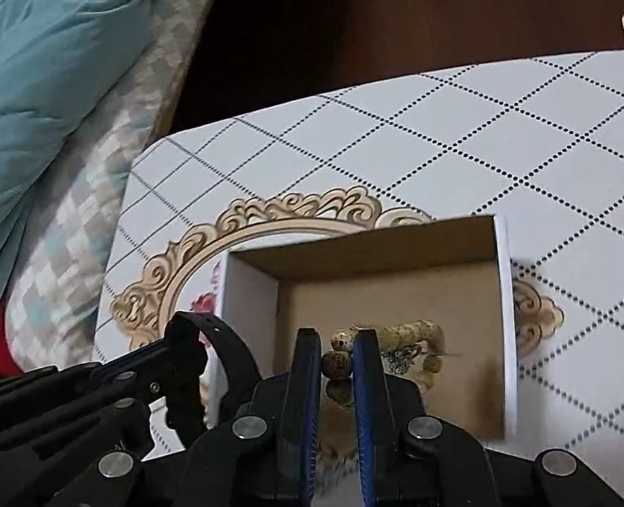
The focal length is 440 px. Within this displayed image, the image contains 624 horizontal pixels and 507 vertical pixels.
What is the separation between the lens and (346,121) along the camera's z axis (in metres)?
0.374

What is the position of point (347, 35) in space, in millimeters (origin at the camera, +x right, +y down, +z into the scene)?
(89, -577, 1050)

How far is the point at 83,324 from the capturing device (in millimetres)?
463

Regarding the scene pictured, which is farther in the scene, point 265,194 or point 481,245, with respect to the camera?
point 265,194

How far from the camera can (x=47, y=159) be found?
1.564 ft

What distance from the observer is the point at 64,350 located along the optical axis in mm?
442

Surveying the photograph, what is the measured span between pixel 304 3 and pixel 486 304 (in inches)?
47.72

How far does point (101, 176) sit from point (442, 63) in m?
0.769

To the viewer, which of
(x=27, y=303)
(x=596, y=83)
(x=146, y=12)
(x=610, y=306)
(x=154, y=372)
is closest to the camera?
(x=154, y=372)

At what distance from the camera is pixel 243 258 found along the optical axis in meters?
0.302

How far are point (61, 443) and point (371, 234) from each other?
0.198 metres

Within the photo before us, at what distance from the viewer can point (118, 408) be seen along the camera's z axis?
0.397ft

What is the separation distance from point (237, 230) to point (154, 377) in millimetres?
232

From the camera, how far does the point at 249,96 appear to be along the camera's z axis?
112.7cm

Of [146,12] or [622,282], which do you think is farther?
[146,12]

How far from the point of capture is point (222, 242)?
391mm

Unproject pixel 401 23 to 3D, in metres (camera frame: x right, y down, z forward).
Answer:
(0.225, -0.587, 0.985)

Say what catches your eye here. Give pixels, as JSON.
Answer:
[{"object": "tan bead bracelet", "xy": [402, 341]}]
